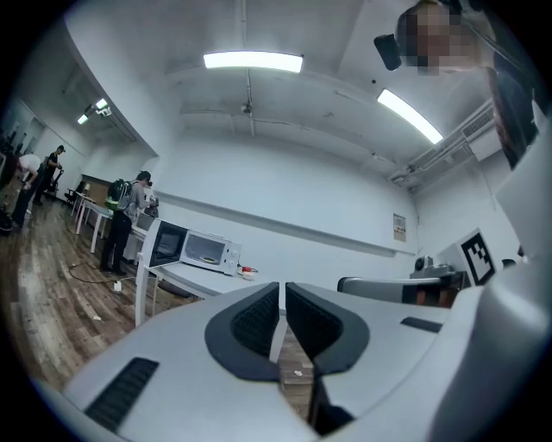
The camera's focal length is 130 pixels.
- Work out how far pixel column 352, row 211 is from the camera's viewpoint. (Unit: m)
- 2.122 metres
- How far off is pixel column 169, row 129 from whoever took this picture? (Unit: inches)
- 72.5 inches
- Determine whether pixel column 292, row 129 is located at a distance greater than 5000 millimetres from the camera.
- No
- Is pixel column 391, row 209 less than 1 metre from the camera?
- No
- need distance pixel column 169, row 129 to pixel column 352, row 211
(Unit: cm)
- 387.1 centimetres
